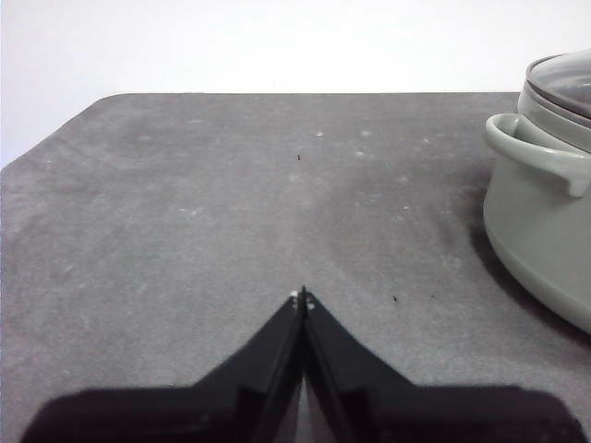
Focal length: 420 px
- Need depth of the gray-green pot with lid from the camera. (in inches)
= 10.3
